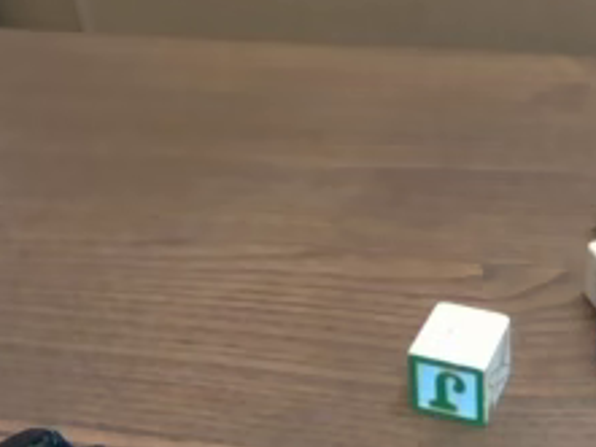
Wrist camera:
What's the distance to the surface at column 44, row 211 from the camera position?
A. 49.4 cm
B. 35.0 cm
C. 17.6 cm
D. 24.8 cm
A.
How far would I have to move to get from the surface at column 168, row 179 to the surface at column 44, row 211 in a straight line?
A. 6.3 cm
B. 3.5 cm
A.
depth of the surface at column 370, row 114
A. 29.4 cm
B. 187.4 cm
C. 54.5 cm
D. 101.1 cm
C.
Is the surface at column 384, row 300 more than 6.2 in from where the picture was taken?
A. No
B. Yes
B.
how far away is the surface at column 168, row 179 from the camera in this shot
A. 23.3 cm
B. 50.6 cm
B.
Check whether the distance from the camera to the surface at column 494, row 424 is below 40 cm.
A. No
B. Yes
B.
